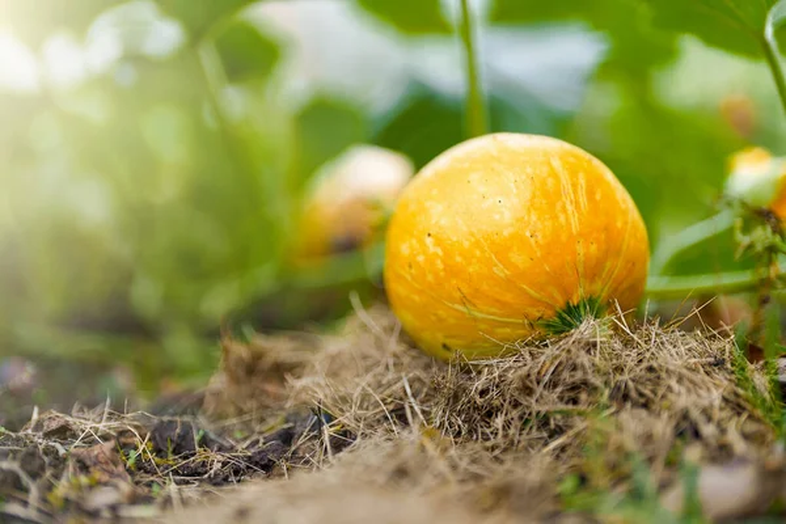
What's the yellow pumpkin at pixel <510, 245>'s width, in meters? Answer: About 0.176 meters
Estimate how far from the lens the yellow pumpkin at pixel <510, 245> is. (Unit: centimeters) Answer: About 70.8 centimeters
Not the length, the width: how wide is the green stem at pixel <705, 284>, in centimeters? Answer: About 1.4 centimeters
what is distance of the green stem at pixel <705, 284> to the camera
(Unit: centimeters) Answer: About 81.3 centimeters
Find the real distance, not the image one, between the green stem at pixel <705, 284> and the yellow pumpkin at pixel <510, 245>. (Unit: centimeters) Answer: About 19.2 centimeters
